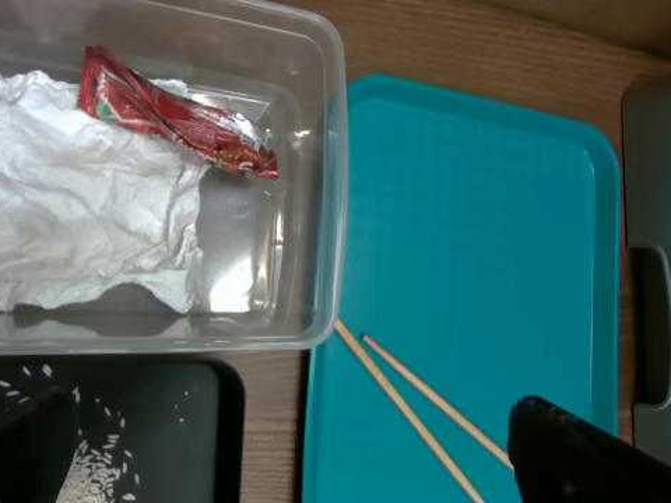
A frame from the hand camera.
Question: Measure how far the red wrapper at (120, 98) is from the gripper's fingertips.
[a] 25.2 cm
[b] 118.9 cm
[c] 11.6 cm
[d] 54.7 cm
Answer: a

